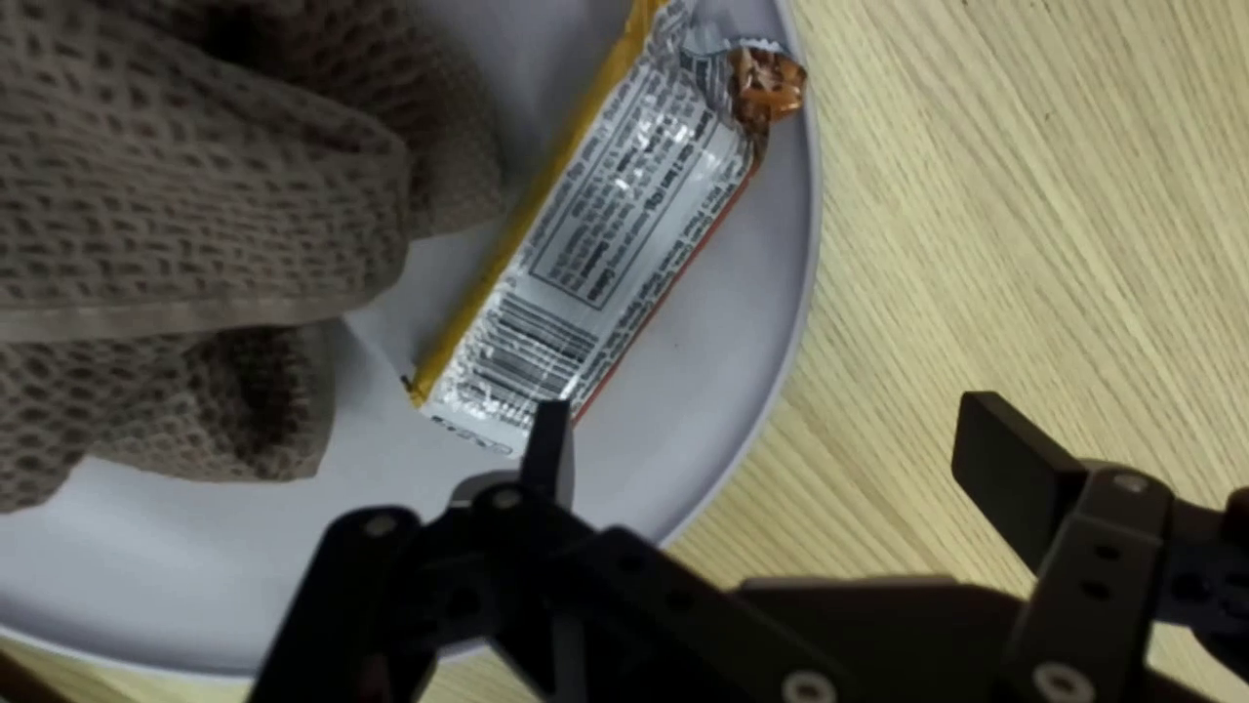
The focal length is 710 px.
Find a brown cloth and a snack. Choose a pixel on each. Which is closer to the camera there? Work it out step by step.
Brown cloth: at (249, 138), depth ≈ 10.5 cm
Snack: at (644, 179), depth ≈ 15.4 cm
Compare the depths: 10.5 < 15.4
Closer: brown cloth
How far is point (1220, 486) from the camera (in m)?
0.28
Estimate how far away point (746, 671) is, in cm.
7.1
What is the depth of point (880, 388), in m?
0.23
